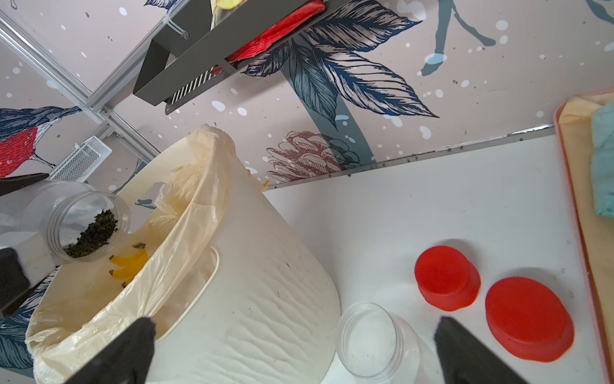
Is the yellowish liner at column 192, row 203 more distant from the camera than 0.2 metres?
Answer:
yes
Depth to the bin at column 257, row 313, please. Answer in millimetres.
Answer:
I'd say 304 millimetres.
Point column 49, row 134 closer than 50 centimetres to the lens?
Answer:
no
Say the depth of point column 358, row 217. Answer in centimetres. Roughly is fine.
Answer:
54 centimetres or so.
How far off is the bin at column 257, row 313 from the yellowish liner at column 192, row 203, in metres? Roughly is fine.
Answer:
About 0.13 metres, straight-line.
